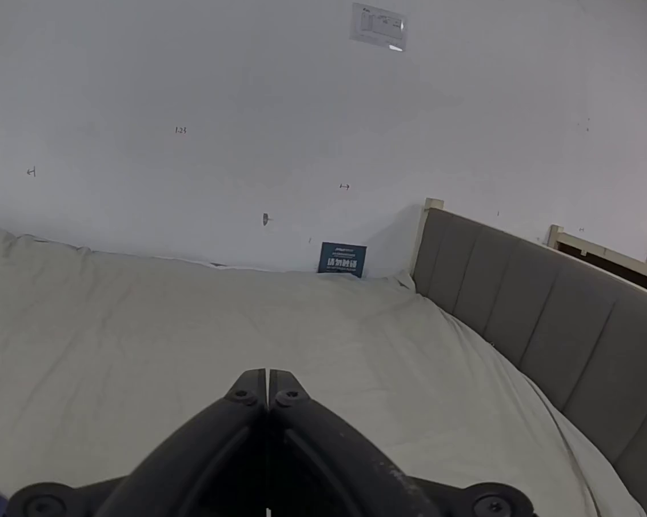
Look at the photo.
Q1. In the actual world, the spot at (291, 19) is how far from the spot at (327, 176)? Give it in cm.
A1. around 60.4 cm

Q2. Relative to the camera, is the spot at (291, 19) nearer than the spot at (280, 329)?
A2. no

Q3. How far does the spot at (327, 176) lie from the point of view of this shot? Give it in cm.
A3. around 114.9 cm

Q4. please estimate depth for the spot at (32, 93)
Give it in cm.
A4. around 79.4 cm

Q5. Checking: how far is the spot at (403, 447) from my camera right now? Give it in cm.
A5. around 45.0 cm

